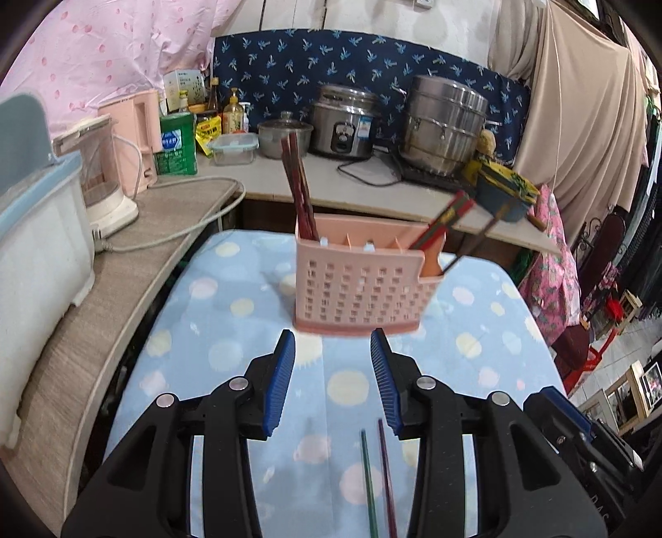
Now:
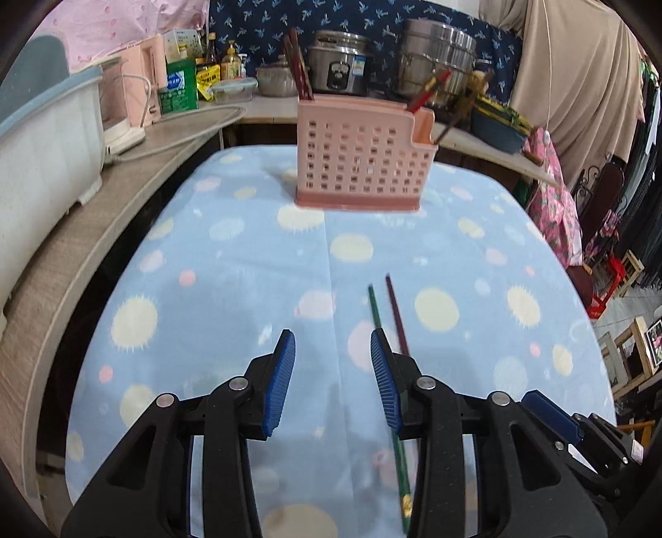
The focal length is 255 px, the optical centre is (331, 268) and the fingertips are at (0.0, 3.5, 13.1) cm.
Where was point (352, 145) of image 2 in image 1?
[354, 284]
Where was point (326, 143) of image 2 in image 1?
[326, 282]
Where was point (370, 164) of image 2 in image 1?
[373, 299]
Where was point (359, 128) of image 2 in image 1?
[363, 269]
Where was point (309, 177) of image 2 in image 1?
[307, 309]
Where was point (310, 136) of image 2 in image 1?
[309, 274]
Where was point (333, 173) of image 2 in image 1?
[333, 307]
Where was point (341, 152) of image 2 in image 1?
[342, 290]
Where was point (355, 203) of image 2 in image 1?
[354, 330]
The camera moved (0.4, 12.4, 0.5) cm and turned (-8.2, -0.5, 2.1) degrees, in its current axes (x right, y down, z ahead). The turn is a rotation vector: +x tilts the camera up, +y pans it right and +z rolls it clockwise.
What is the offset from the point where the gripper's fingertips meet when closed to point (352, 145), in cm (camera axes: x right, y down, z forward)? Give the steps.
In image 1: (354, 284)
Lens distortion: too large to triangulate
Estimated depth: about 27.9 cm
Right of the camera: about 2.5 cm
Down from the camera: about -14.7 cm
From the fingertips = (right, down, depth) - fingertips = (2.5, -14.7, 27.9) - (0.0, 3.5, 13.1) = (2.5, -18.2, 14.8) cm
If I closed now, would that point be between the fingertips? no
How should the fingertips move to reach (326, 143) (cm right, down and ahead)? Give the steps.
In image 1: (326, 282)
Lens distortion: too large to triangulate
Estimated depth: about 27.8 cm
Right of the camera: about -0.7 cm
Down from the camera: about -14.8 cm
From the fingertips = (right, down, depth) - fingertips = (-0.7, -14.8, 27.8) - (0.0, 3.5, 13.1) = (-0.7, -18.3, 14.7) cm
If I closed now, would that point be between the fingertips? no
